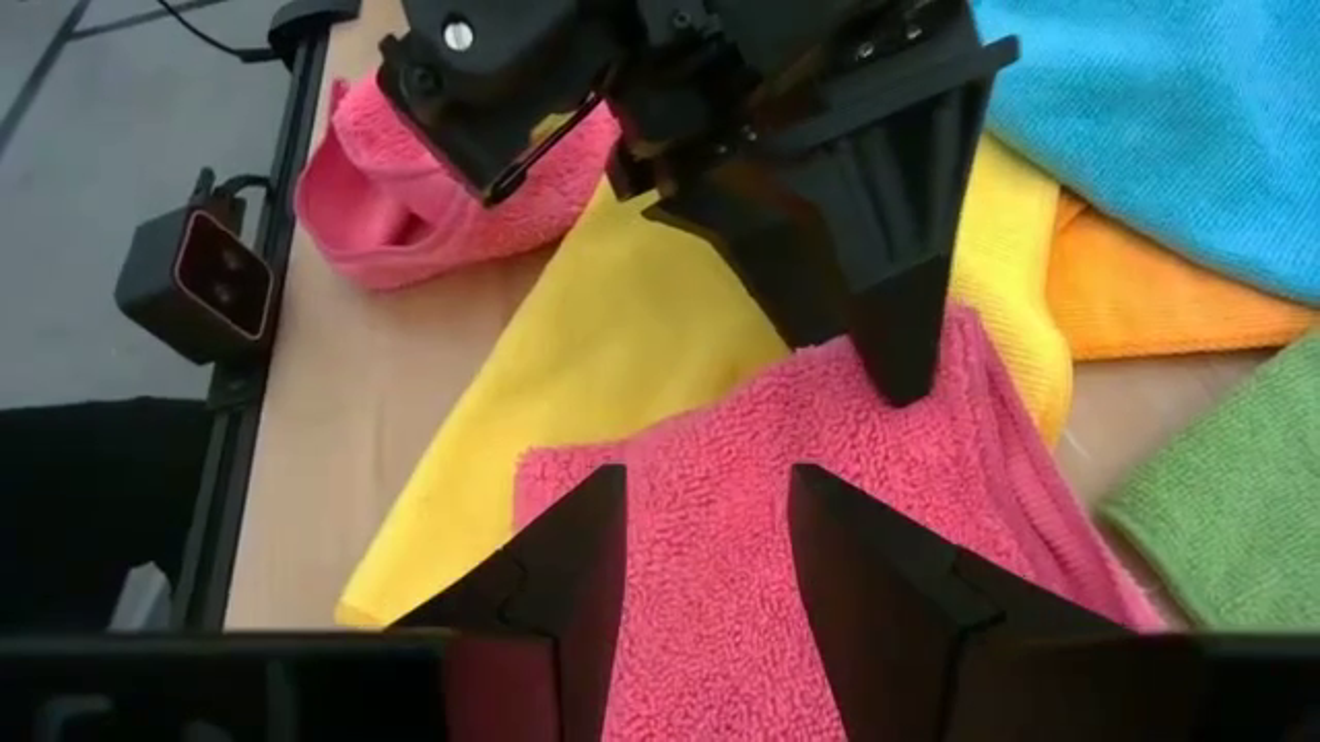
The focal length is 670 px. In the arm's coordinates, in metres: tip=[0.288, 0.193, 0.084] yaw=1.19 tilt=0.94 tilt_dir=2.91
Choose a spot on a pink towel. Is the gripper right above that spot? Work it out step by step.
Pink towel: pixel (716, 662)
Spot straight below the gripper: (753, 606)
Error right in the image ~ -0.010 m
Error up in the image ~ -0.014 m
Image right, in the arm's axes = (cos(yaw), sin(yaw)) = (cos(1.19), sin(1.19)) = (0.372, 0.928)
Image up, in the arm's axes = (-sin(yaw), cos(yaw)) = (-0.928, 0.372)
Move = error right * image right + error up * image up = -0.010 * (0.372, 0.928) + (-0.014) * (-0.928, 0.372) = (0.009, -0.014) m
Goal = tip + move = (0.288, 0.193) + (0.009, -0.014) = (0.297, 0.179) m
Distance to move = sqrt(0.009**2 + (-0.014)**2) = 0.017 m
Lined up (within 0.02 m)? 0.017 < 0.02, so yes
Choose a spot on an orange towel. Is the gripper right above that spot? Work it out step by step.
Orange towel: pixel (1139, 301)
Spot straight below the gripper: (753, 606)
Error right in the image ~ 0.133 m
Error up in the image ~ 0.096 m
Image right, in the arm's axes = (cos(yaw), sin(yaw)) = (cos(1.19), sin(1.19)) = (0.372, 0.928)
Image up, in the arm's axes = (-sin(yaw), cos(yaw)) = (-0.928, 0.372)
Move = error right * image right + error up * image up = 0.133 * (0.372, 0.928) + 0.096 * (-0.928, 0.372) = (-0.040, 0.159) m
Goal = tip + move = (0.288, 0.193) + (-0.040, 0.159) = (0.248, 0.352) m
Distance to move = sqrt((-0.040)**2 + 0.159**2) = 0.164 m
Lined up (within 0.02 m)? 0.164 >= 0.02, so no
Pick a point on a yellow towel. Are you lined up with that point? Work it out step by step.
Yellow towel: pixel (640, 332)
Spot straight below the gripper: (753, 606)
Error right in the image ~ -0.035 m
Error up in the image ~ 0.103 m
Image right, in the arm's axes = (cos(yaw), sin(yaw)) = (cos(1.19), sin(1.19)) = (0.372, 0.928)
Image up, in the arm's axes = (-sin(yaw), cos(yaw)) = (-0.928, 0.372)
Move = error right * image right + error up * image up = -0.035 * (0.372, 0.928) + 0.103 * (-0.928, 0.372) = (-0.109, 0.006) m
Goal = tip + move = (0.288, 0.193) + (-0.109, 0.006) = (0.179, 0.199) m
Distance to move = sqrt((-0.109)**2 + 0.006**2) = 0.109 m
Lined up (within 0.02 m)? 0.109 >= 0.02, so no
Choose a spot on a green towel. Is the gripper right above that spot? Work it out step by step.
Green towel: pixel (1217, 506)
Spot straight below the gripper: (753, 606)
Error right in the image ~ 0.127 m
Error up in the image ~ 0.025 m
Image right, in the arm's axes = (cos(yaw), sin(yaw)) = (cos(1.19), sin(1.19)) = (0.372, 0.928)
Image up, in the arm's axes = (-sin(yaw), cos(yaw)) = (-0.928, 0.372)
Move = error right * image right + error up * image up = 0.127 * (0.372, 0.928) + 0.025 * (-0.928, 0.372) = (0.024, 0.127) m
Goal = tip + move = (0.288, 0.193) + (0.024, 0.127) = (0.312, 0.320) m
Distance to move = sqrt(0.024**2 + 0.127**2) = 0.129 m
Lined up (within 0.02 m)? 0.129 >= 0.02, so no
